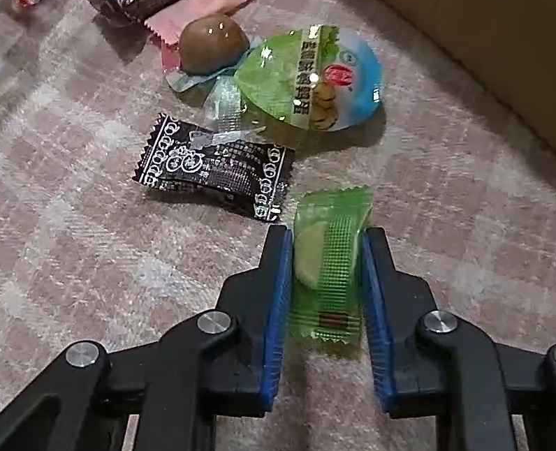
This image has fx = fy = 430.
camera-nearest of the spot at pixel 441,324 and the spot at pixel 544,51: The spot at pixel 441,324.
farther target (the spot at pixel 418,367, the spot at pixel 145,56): The spot at pixel 145,56.
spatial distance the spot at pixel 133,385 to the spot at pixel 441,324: 2.3 inches.
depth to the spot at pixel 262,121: 5.7 inches.
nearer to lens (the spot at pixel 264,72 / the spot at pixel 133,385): The spot at pixel 133,385.
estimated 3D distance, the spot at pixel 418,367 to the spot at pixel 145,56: 6.4 inches.
